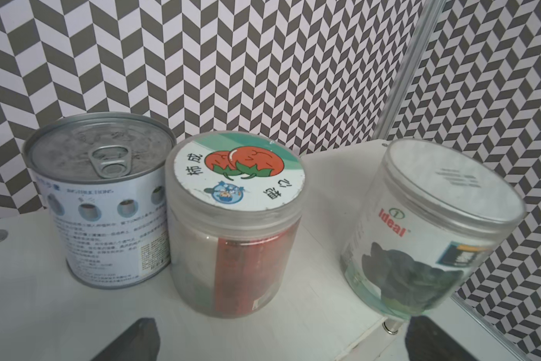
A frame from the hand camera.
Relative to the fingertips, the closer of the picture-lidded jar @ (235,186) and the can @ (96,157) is the picture-lidded jar.
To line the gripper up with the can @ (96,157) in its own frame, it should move 3.8 inches to the left and 1.1 inches up.
